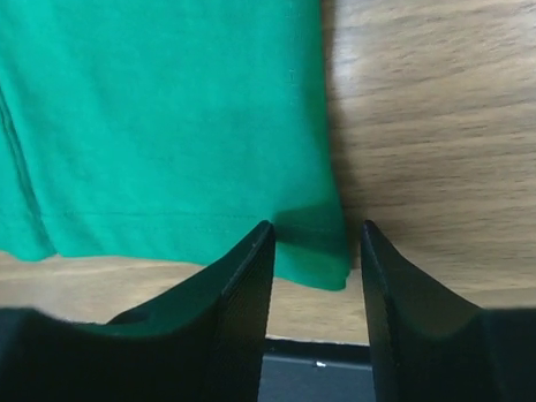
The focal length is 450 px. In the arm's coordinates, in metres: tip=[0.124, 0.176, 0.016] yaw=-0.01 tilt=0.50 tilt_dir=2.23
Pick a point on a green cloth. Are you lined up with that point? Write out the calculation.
Green cloth: at (144, 95)
Spot straight below the gripper: (318, 226)
Gap right in the picture: about -0.058 m
Gap up in the picture: about 0.040 m
Picture right, in the arm's axes = (cos(yaw), sin(yaw)) = (cos(-0.01), sin(-0.01)) = (1.000, -0.010)
Picture up, in the arm's axes = (-sin(yaw), cos(yaw)) = (0.010, 1.000)
Move = gap right * picture right + gap up * picture up = -0.058 * (1.000, -0.010) + 0.040 * (0.010, 1.000) = (-0.058, 0.041) m
Target = tip + move = (0.124, 0.176) + (-0.058, 0.041) = (0.066, 0.217) m
Length of the move = sqrt((-0.058)^2 + 0.041^2) = 0.071 m
Lined up (within 0.02 m)? 0.071 >= 0.02, so no
